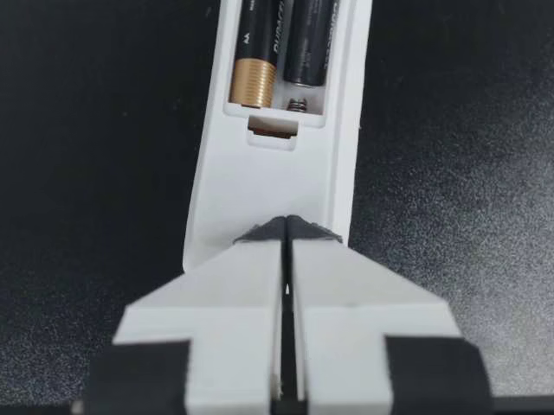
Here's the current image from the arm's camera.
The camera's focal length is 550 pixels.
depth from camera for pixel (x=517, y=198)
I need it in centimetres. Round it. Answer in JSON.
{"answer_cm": 21}

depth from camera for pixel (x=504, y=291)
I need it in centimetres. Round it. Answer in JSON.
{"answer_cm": 21}

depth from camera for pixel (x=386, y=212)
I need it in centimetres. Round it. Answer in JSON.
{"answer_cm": 21}

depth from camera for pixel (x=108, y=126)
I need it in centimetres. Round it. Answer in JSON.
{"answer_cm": 21}

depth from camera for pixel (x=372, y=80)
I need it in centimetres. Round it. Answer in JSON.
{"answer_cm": 22}

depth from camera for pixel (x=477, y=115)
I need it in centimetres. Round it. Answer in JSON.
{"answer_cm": 22}

